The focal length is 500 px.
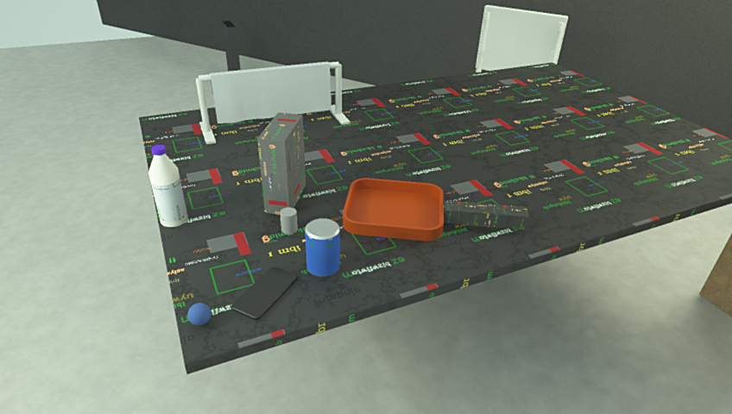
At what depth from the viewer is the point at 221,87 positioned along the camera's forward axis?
62.94 inches

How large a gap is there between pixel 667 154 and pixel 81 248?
2335 mm

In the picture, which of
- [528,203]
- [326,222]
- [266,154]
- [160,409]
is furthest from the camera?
[160,409]

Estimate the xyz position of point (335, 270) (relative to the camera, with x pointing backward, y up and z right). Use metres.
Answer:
(-1.103, -0.140, -0.068)

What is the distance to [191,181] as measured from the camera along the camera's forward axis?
4.655 feet

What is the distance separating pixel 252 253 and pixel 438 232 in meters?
0.45

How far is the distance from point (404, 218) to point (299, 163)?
31.4 cm

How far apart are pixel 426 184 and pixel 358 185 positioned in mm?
189

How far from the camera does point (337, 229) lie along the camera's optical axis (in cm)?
106.1

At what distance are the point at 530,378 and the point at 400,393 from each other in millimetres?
452

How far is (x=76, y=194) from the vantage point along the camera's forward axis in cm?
255.8

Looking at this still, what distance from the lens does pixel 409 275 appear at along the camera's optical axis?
1112mm

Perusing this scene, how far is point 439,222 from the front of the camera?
1258 millimetres

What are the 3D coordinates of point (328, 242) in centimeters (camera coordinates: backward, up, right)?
(-104.8, -7.5, -7.9)

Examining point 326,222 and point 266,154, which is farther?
point 266,154

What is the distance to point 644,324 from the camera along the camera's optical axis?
1915 mm

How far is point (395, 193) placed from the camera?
1391mm

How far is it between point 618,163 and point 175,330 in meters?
1.62

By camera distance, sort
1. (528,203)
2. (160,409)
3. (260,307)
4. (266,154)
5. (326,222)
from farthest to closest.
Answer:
(160,409)
(528,203)
(266,154)
(326,222)
(260,307)

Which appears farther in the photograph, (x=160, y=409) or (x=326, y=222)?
(x=160, y=409)

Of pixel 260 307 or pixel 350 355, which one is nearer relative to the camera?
pixel 260 307

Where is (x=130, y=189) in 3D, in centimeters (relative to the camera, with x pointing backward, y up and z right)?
(-261.3, 9.2, -122.8)

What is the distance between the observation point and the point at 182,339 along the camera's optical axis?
0.94 meters
